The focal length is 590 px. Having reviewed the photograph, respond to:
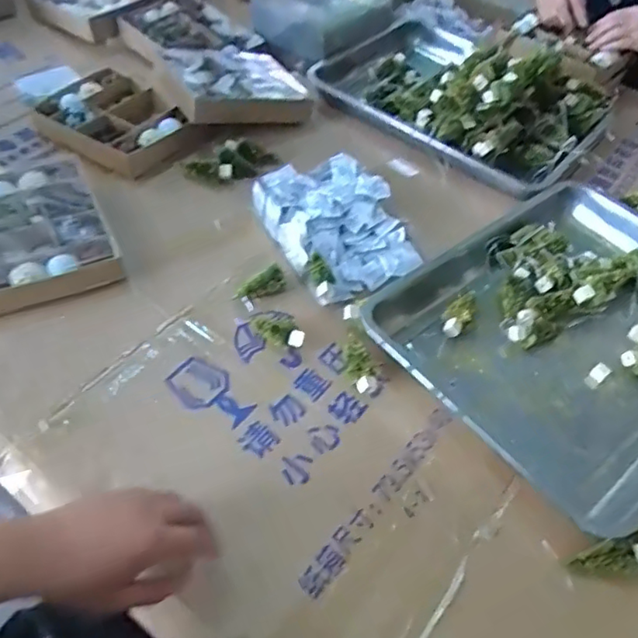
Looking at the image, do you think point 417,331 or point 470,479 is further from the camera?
point 417,331

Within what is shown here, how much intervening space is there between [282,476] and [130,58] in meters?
0.800

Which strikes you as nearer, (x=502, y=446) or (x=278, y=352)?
(x=502, y=446)

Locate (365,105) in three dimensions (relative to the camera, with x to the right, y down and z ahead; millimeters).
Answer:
(73, -339, 944)

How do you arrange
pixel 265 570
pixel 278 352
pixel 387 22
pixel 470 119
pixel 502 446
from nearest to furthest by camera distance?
pixel 265 570 < pixel 502 446 < pixel 278 352 < pixel 470 119 < pixel 387 22

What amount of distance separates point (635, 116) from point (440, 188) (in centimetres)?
44.7

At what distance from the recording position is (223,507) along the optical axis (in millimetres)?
562

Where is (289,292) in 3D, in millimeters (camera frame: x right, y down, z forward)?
(-37, -34, 742)

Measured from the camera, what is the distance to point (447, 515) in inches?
22.61

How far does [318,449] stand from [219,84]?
587 millimetres

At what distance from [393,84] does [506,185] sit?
31.5 cm

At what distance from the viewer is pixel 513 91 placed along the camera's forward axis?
859 millimetres

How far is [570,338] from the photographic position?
74.8cm

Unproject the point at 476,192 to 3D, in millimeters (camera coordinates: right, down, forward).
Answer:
(238, -190, 894)

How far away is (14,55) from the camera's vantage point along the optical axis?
1.028m

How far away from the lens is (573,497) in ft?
1.886

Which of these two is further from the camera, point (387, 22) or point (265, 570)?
point (387, 22)

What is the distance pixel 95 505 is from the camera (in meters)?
0.453

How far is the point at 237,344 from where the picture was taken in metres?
0.684

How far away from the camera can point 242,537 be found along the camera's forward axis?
1.789 feet

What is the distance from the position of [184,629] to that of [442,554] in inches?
9.27

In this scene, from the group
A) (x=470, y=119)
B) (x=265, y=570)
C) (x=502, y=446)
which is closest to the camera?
(x=265, y=570)

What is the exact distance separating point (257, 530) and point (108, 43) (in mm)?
941
